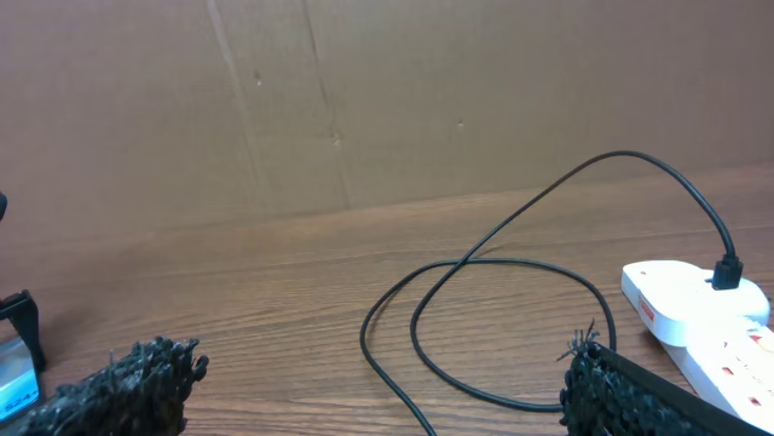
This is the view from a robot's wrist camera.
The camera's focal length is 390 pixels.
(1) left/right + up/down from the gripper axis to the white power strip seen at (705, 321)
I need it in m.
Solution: 0.213 meters to the right, 0.100 meters down
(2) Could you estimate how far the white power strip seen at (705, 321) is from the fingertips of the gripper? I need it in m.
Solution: about 0.272 meters
